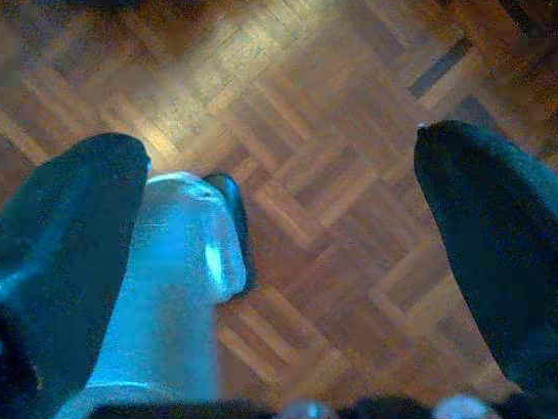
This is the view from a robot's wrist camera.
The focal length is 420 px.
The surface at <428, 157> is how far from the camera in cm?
That's 9.4 cm.

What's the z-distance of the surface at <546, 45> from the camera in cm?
64.4 cm, roughly.

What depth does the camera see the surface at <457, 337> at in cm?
Its depth is about 69.9 cm.

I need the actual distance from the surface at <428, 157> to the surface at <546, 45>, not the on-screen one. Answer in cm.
approx 72.0 cm

